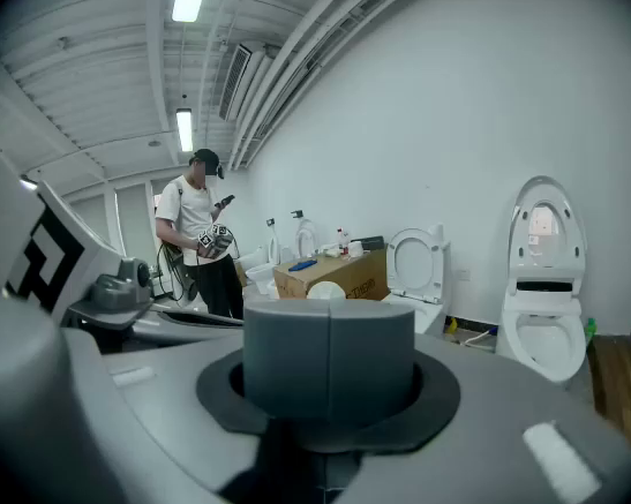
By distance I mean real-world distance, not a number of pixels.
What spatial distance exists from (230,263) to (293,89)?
2.066 metres

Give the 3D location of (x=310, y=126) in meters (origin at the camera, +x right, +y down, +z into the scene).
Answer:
(-0.076, -1.432, 1.708)

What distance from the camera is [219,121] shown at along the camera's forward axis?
7.347ft

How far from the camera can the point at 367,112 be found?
1122mm

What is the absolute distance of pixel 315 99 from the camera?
1519 millimetres

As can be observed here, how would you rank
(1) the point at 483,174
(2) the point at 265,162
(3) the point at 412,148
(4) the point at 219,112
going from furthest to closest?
1. (2) the point at 265,162
2. (4) the point at 219,112
3. (3) the point at 412,148
4. (1) the point at 483,174

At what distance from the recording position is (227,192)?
12.413ft

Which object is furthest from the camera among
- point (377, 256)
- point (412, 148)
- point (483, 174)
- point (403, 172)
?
point (377, 256)

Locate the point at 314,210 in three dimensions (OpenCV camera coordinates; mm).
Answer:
(-18, -503, 2066)

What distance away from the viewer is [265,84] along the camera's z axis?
1335mm

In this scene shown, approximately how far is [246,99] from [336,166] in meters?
1.439

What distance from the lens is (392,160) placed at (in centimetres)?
109.8

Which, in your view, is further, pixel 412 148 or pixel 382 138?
pixel 382 138

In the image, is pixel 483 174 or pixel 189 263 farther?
pixel 189 263

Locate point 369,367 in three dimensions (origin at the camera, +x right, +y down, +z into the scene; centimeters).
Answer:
(2.1, 4.8, 6.3)

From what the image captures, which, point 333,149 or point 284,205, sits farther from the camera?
point 284,205

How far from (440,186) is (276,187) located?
248.4 cm

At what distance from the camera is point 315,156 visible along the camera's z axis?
70.13 inches

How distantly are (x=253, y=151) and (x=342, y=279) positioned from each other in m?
3.395

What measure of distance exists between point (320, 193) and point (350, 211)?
49.5 centimetres

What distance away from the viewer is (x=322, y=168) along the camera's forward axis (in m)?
1.748

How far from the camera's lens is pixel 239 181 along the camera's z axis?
12.732 feet

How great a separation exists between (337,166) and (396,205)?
2.402 ft
